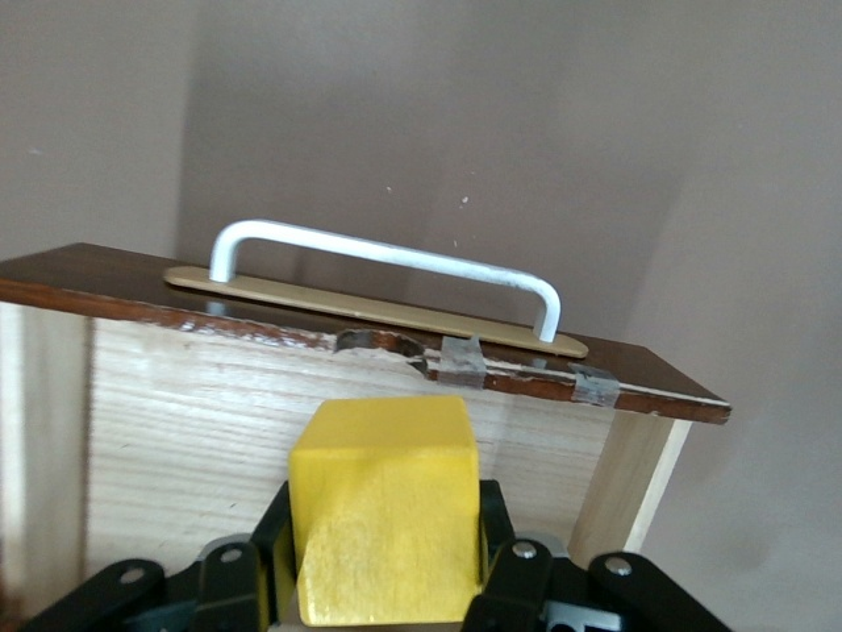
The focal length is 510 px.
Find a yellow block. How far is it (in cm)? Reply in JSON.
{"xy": [383, 515], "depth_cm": 13.2}
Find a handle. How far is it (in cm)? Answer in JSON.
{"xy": [388, 258], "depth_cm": 23.7}
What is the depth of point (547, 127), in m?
0.35
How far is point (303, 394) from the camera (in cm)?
28.7
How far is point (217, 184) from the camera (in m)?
0.35
